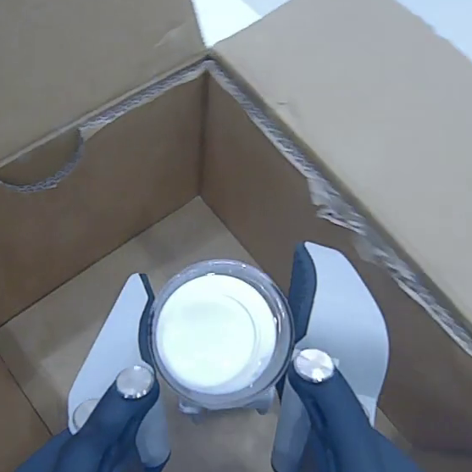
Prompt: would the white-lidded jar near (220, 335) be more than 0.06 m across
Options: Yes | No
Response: No

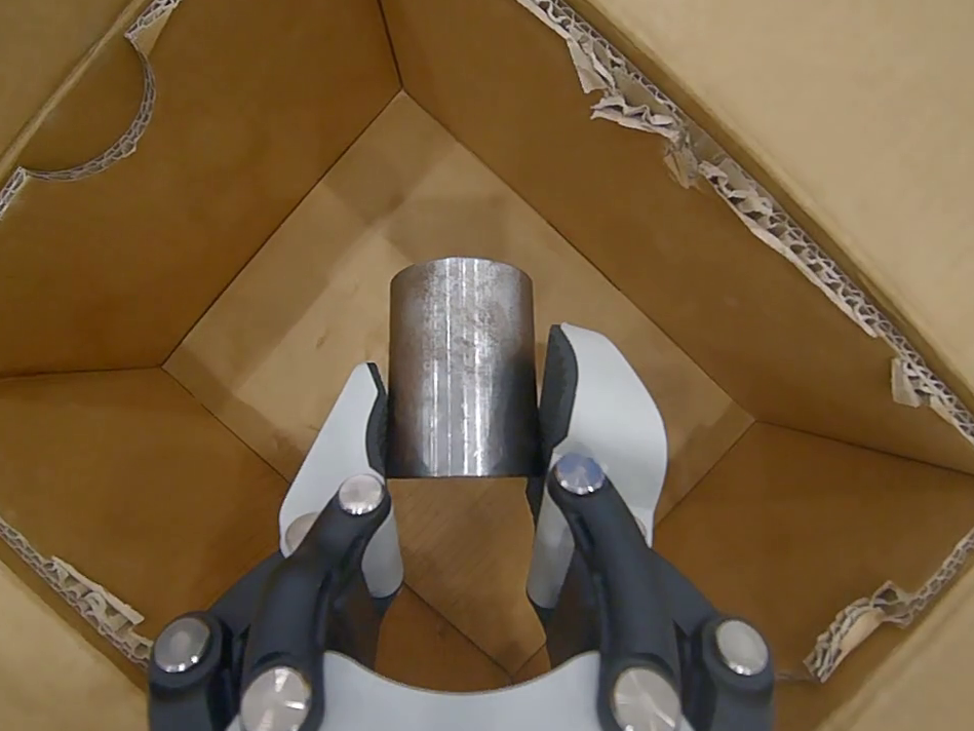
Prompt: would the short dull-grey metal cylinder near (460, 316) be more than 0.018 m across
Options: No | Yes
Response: Yes

